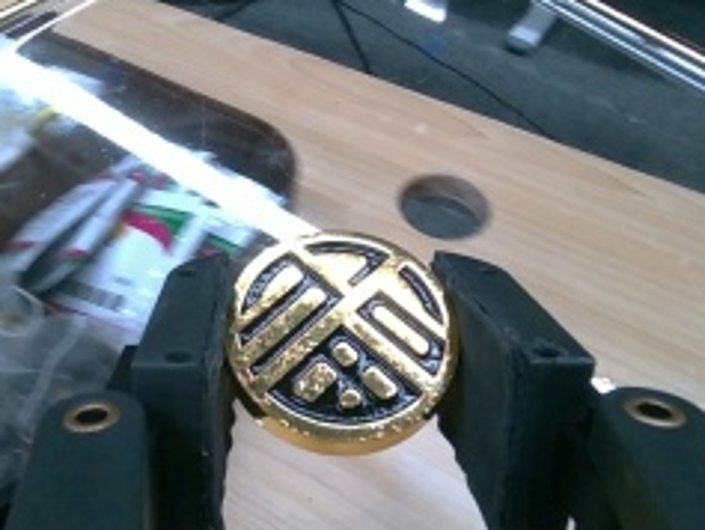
(1) What's the camera depth reading for point x=191, y=206, in meters?
Solution: Point x=191, y=206 has a depth from the camera of 0.276 m.
(2) Give a pixel on the round gold-and-black knob, and its distance along the optical axis in meters.
Solution: x=340, y=340, 0.089 m
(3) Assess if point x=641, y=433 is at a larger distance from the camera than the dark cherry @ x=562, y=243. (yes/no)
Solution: This image doesn't seem to have a dark cherry in it.
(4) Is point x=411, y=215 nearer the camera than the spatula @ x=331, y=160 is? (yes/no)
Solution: I don't see a spatula.
(5) Tell me which of point x=248, y=239 and point x=7, y=427 sits nearer to the lens.
Solution: Looking at point x=248, y=239 and point x=7, y=427, what sits nearer the lens is point x=7, y=427.
